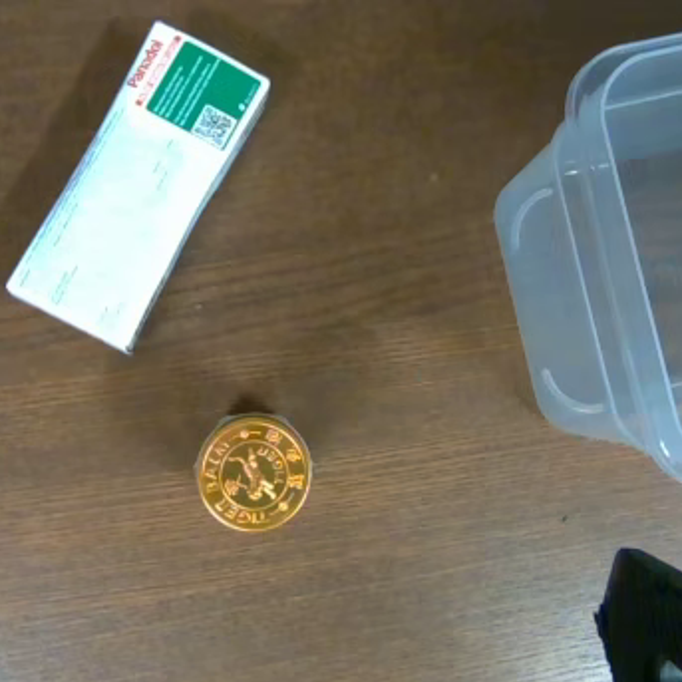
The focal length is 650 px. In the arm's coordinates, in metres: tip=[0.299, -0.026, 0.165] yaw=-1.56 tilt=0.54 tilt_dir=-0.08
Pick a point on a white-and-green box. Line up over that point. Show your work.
White-and-green box: at (140, 183)
Going straight down, the gripper lands at: (272, 491)
Error right in the image ≈ -0.051 m
Error up in the image ≈ 0.112 m
Image right, in the arm's axes = (cos(yaw), sin(yaw)) = (cos(-1.56), sin(-1.56)) = (0.011, -1.000)
Image up, in the arm's axes = (-sin(yaw), cos(yaw)) = (1.000, 0.011)
Move = error right × image right + error up × image up = -0.051 × (0.011, -1.000) + 0.112 × (1.000, 0.011) = (0.111, 0.052) m
New position = tip + move = (0.299, -0.026) + (0.111, 0.052) = (0.410, 0.026) m
Distance to move = √(0.111² + 0.052²) = 0.123 m
Already lined up (within 0.02 m)? 0.123 ≥ 0.02, so no
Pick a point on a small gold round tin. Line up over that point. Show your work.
Small gold round tin: at (253, 474)
Going straight down, the gripper lands at: (272, 491)
Error right in the image ≈ -0.006 m
Error up in the image ≈ 0.005 m
Image right, in the arm's axes = (cos(yaw), sin(yaw)) = (cos(-1.56), sin(-1.56)) = (0.011, -1.000)
Image up, in the arm's axes = (-sin(yaw), cos(yaw)) = (1.000, 0.011)
Move = error right × image right + error up × image up = -0.006 × (0.011, -1.000) + 0.005 × (1.000, 0.011) = (0.005, 0.006) m
New position = tip + move = (0.299, -0.026) + (0.005, 0.006) = (0.304, -0.020) m
Distance to move = √(0.005² + 0.006²) = 0.008 m
Already lined up (within 0.02 m)? 0.008 < 0.02, so yes
